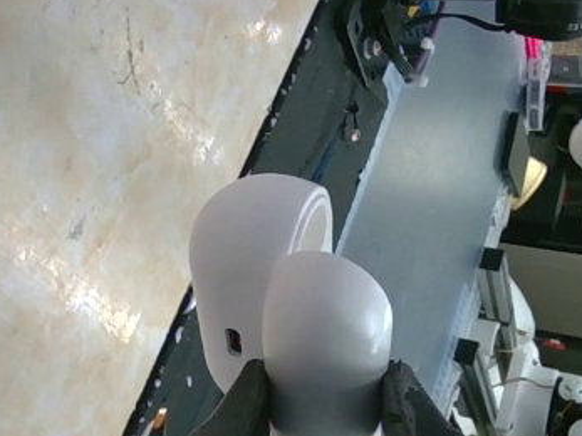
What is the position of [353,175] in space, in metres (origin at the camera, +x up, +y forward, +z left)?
(0.027, 0.477, -0.041)

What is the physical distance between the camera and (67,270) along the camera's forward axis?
265mm

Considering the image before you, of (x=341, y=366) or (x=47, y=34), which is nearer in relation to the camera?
(x=341, y=366)

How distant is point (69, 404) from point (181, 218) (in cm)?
9.4

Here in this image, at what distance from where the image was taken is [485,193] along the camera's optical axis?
0.850 m

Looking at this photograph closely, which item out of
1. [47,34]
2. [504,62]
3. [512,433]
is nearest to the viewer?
[47,34]

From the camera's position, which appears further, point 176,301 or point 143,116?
point 176,301

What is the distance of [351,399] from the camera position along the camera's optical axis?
129 millimetres

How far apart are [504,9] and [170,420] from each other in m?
0.313

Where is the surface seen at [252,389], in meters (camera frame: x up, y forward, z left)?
(-0.030, 0.124, 0.007)

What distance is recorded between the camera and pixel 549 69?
3.432ft

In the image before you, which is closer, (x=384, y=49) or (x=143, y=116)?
(x=143, y=116)

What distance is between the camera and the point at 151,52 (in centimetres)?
29.3

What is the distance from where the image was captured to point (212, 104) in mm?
334

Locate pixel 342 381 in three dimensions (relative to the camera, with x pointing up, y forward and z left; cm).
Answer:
(-2.9, 12.6, -0.9)

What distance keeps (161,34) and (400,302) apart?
0.371 meters

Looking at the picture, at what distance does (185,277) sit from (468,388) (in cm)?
64.0

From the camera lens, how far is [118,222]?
0.938 ft

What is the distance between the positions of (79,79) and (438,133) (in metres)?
0.436

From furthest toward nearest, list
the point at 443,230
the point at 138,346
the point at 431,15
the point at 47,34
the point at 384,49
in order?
the point at 443,230, the point at 431,15, the point at 384,49, the point at 138,346, the point at 47,34

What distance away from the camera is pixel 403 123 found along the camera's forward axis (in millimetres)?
554

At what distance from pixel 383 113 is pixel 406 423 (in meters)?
0.422

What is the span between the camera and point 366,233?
51.5 cm
